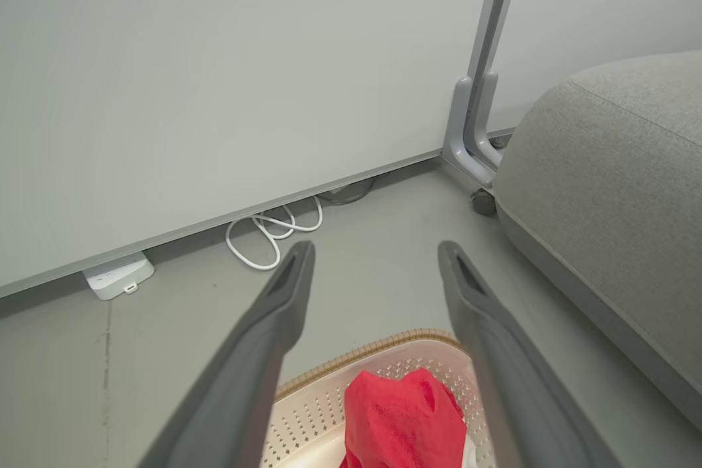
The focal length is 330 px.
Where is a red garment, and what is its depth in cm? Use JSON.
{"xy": [402, 422], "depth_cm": 28.9}
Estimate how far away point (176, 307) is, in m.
0.540
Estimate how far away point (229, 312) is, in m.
0.536
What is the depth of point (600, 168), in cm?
39.6
